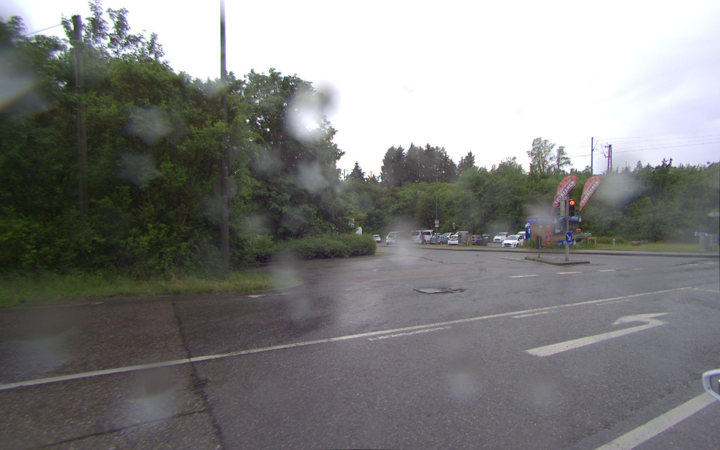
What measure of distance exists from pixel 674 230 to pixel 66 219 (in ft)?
193

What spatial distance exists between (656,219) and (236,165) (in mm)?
54411

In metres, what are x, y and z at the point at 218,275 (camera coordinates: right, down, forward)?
(-3.66, 1.15, 9.36)

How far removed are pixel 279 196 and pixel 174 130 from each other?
14.4m

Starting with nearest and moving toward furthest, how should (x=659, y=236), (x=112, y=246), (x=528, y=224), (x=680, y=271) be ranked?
1. (x=112, y=246)
2. (x=680, y=271)
3. (x=528, y=224)
4. (x=659, y=236)

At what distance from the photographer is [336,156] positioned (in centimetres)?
2785

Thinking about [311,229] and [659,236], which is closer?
[311,229]

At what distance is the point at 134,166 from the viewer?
28.9 feet

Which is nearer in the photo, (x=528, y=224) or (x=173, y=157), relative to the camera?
(x=173, y=157)

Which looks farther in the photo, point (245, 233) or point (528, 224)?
point (528, 224)

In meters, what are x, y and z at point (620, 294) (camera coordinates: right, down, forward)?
(6.10, 1.52, 8.75)

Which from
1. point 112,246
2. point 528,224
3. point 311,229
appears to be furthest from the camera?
point 528,224

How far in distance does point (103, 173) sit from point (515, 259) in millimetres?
17305

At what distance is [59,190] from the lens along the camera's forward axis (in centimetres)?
935

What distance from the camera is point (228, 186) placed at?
31.4 feet

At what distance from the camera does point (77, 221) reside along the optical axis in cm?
828

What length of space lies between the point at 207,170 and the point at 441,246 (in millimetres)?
31121

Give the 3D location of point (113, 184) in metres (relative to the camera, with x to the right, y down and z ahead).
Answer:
(-5.69, -0.94, 8.43)

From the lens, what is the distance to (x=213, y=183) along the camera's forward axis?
9495 millimetres

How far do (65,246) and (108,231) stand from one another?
0.98 metres

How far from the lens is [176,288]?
796cm

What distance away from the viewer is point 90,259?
8296mm

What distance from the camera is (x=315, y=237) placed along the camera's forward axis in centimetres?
2348
